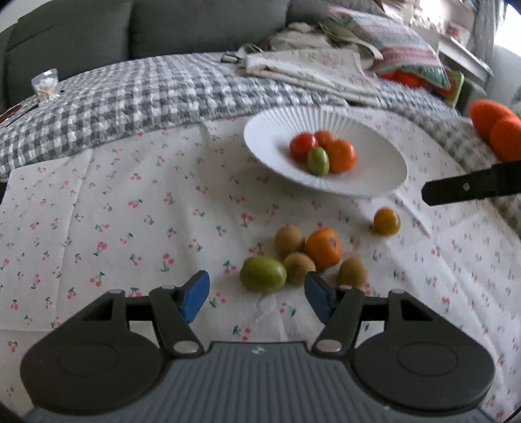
Question: Suppose the green fruit at (263, 273) and the red tomato at (304, 141) were shifted, keeping their distances from the camera, so it looked straight through both. Which would be in front, the red tomato at (304, 141) or the green fruit at (263, 273)?
(1) the red tomato
(2) the green fruit
Answer: 2

Question: If I pad the canvas so the cherry-print cloth at (142, 212) ends up centred, which side needs the extra padding, left or right?
(1) right
(2) left
Answer: 2

